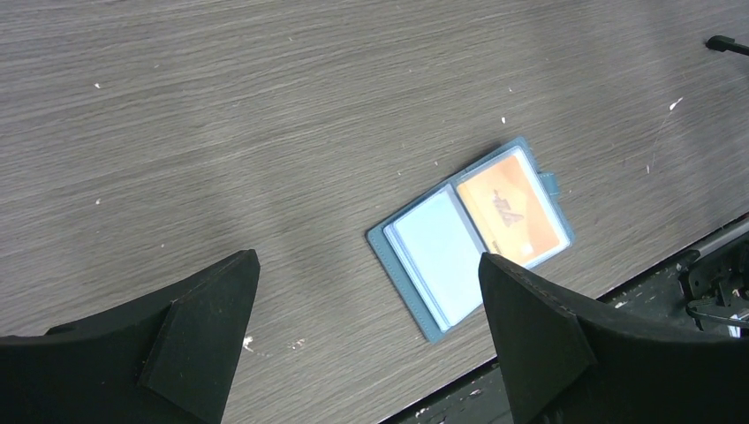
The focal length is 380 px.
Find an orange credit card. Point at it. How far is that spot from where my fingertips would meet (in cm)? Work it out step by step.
Where the fingertips would meet: at (366, 260), depth ≈ 14.9 cm
Orange credit card: at (505, 207), depth ≈ 30.9 cm
Ahead = object depth - fingertip depth = 30.9 - 14.9 = 16.0 cm
Right of the fingertips ≈ 11.0 cm
Down from the fingertips ≈ -2.3 cm
Distance = sqrt(ahead^2 + right^2 + down^2) = sqrt(16.0^2 + 11.0^2 + (-2.3)^2) = 19.6 cm
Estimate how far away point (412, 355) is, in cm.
29.9
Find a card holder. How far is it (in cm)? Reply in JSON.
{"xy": [433, 326], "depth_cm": 29.9}
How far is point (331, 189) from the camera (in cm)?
28.4
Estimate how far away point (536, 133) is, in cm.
35.0
